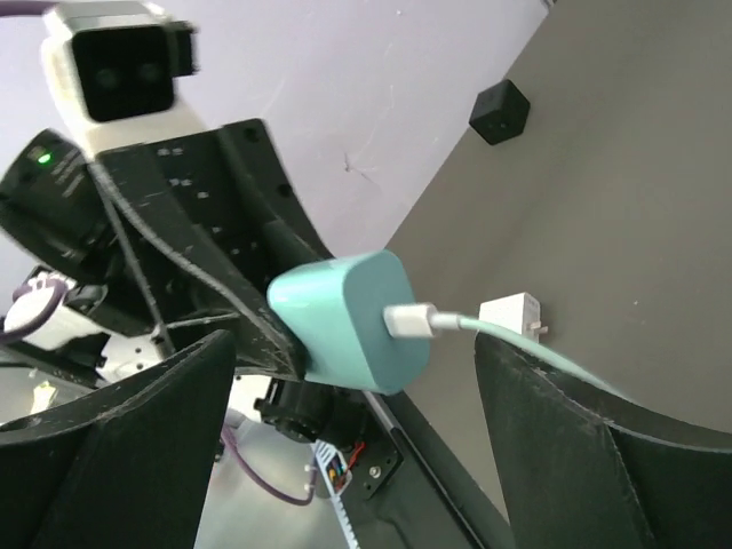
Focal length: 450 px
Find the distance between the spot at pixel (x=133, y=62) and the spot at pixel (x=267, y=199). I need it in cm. 8.1 centimeters
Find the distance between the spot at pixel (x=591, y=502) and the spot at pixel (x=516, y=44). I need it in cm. 93.4 centimeters
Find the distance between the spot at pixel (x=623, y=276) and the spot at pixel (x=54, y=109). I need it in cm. 75.1 centimeters
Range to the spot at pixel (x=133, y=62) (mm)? 190 millimeters
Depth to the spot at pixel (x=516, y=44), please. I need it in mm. 838 millimeters
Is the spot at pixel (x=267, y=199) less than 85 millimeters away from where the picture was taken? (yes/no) No
